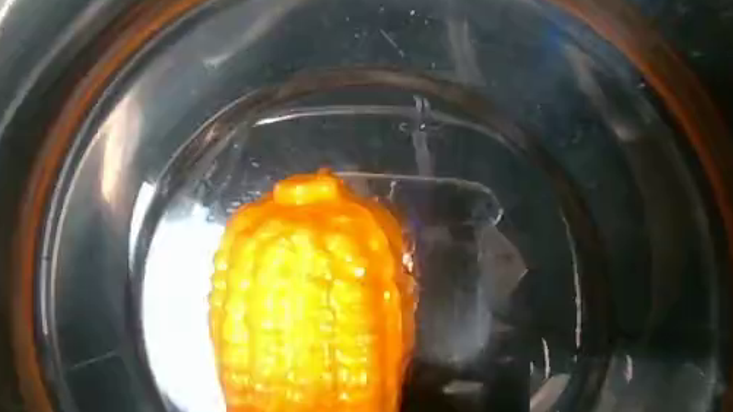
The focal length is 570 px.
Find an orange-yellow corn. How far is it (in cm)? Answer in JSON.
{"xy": [310, 344], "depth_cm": 10.8}
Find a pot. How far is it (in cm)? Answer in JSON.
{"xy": [647, 138], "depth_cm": 15.8}
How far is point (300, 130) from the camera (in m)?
0.17
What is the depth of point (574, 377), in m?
0.16
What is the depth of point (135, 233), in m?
0.18
